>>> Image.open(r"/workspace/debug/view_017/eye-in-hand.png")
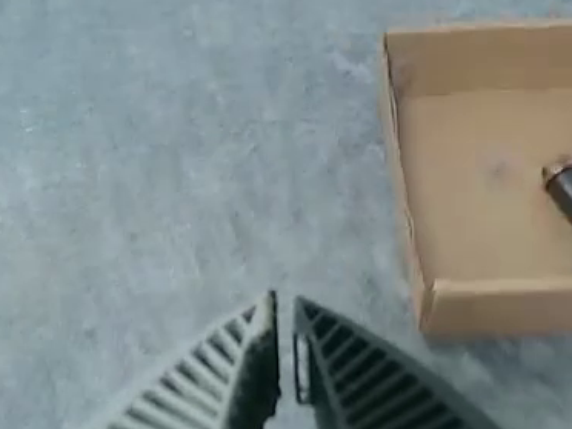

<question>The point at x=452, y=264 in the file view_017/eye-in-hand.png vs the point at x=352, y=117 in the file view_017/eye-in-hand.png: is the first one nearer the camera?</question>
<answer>Yes</answer>
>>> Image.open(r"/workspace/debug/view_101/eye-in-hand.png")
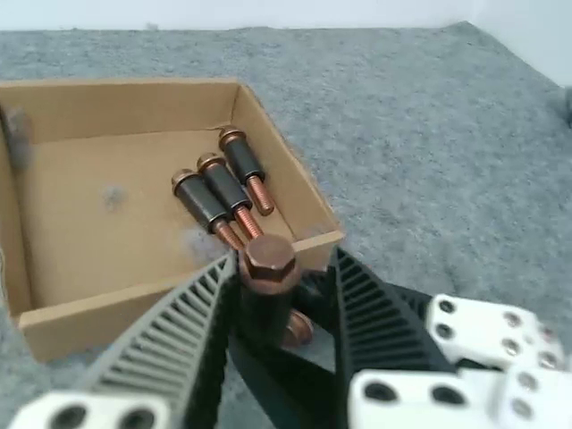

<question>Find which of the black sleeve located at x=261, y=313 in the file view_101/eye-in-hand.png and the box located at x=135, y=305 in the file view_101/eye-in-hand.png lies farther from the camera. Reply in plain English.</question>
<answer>The box is further away.</answer>
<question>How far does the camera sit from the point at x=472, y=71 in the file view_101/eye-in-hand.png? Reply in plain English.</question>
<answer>48.8 cm.</answer>
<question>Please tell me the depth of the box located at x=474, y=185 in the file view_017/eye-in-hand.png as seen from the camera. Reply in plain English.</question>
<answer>32.3 cm or so.</answer>
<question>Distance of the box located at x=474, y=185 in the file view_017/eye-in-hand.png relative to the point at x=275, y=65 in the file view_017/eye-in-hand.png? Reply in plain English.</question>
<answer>~12.5 cm</answer>
